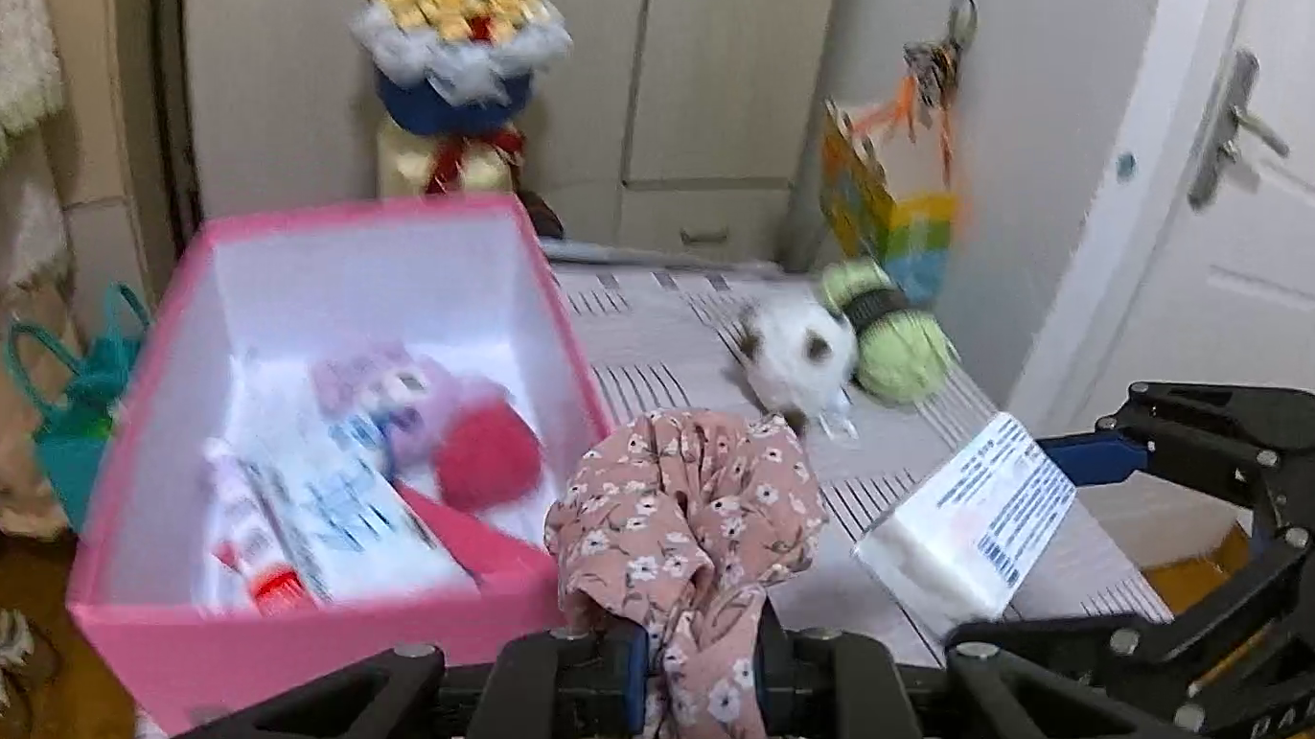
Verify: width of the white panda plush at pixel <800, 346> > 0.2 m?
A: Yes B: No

B

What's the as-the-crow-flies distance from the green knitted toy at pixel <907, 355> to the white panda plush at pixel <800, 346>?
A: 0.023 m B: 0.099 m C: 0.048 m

B

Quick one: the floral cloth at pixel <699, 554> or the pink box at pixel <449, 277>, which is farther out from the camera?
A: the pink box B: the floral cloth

A

